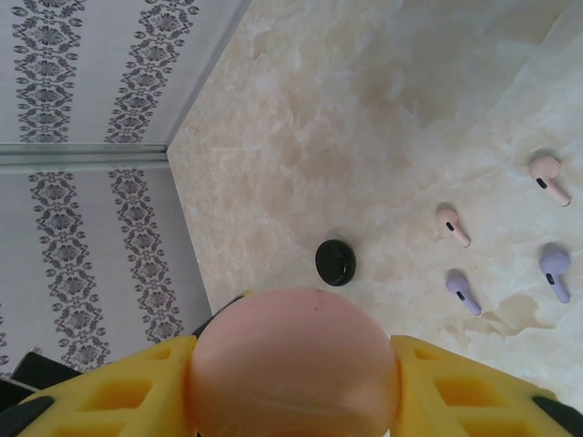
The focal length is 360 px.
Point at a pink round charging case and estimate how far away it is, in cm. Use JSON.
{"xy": [291, 346], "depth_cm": 7.5}
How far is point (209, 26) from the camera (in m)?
0.51
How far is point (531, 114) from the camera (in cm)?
23.2
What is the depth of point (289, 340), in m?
0.07
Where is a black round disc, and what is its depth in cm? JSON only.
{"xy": [335, 262], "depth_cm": 36.6}
